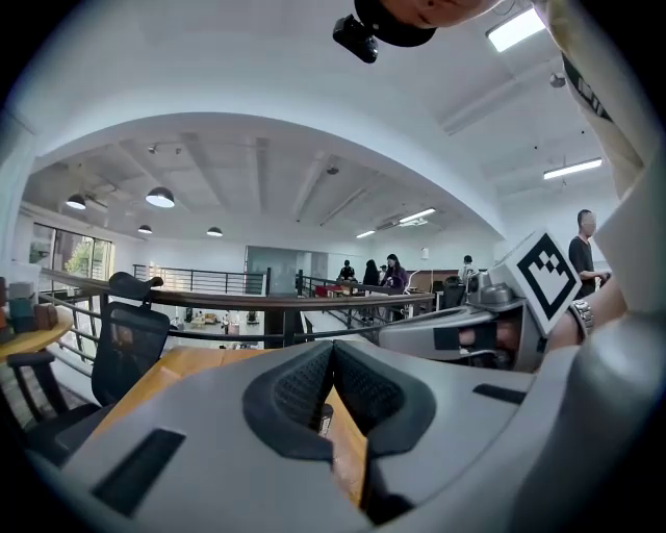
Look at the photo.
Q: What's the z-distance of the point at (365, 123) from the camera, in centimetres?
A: The camera is 128.1 cm from the point at (365, 123).
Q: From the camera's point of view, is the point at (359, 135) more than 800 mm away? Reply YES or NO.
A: YES
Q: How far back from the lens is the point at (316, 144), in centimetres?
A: About 119.9 cm from the camera.
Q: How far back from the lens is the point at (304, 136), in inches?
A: Its depth is about 43.8 in.
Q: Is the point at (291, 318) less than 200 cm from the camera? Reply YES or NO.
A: YES
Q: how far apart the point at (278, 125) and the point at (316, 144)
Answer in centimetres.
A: The distance is about 37.1 cm.
